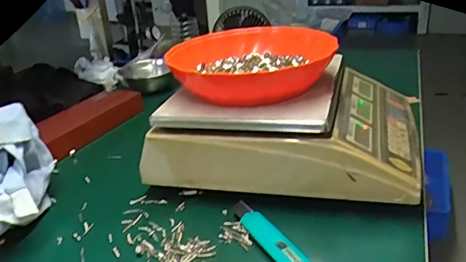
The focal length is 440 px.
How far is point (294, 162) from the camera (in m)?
0.559
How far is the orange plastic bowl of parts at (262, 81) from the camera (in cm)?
55.0
